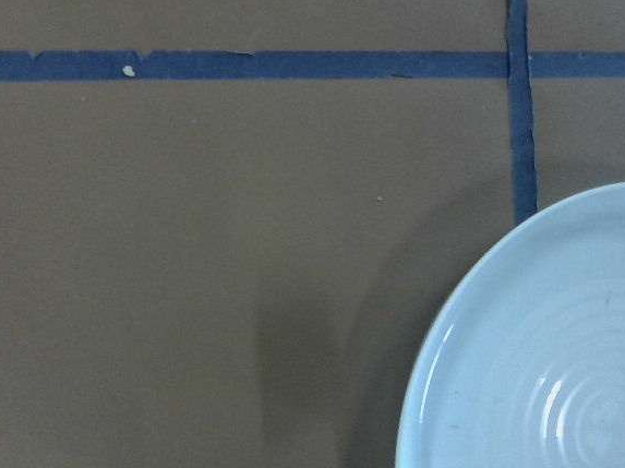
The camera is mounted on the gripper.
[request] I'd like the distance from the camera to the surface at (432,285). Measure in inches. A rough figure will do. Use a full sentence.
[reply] The surface at (432,285) has a depth from the camera of 7 inches.
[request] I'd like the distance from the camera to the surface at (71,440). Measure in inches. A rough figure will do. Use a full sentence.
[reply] The surface at (71,440) has a depth from the camera of 6 inches.
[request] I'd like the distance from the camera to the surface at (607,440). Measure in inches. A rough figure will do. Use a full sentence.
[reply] The surface at (607,440) has a depth from the camera of 7 inches.
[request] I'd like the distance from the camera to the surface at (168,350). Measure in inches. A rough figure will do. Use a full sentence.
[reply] The surface at (168,350) has a depth from the camera of 7 inches.
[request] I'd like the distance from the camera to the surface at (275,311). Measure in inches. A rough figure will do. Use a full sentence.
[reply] The surface at (275,311) has a depth from the camera of 7 inches.
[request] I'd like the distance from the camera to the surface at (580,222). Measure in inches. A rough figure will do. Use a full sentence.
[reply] The surface at (580,222) has a depth from the camera of 7 inches.
